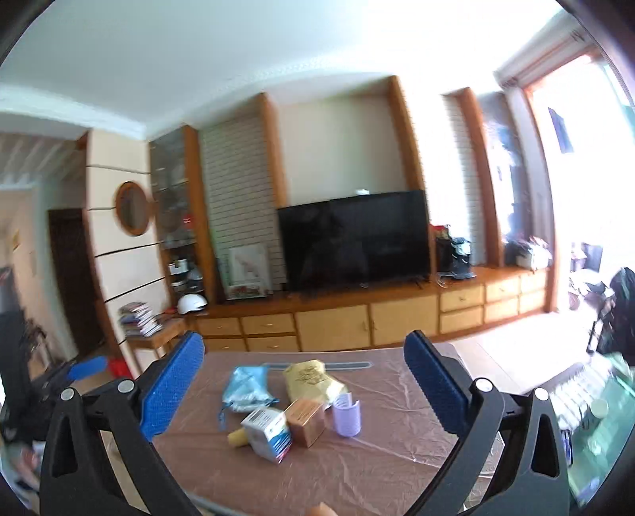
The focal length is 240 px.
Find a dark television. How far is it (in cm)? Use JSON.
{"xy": [362, 239], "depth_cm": 191.3}
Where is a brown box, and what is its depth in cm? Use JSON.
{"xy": [305, 414], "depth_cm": 32.5}
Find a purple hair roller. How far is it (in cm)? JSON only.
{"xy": [347, 418], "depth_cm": 31.4}
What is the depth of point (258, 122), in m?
2.17
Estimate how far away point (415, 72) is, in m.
1.52
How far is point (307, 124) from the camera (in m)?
2.11
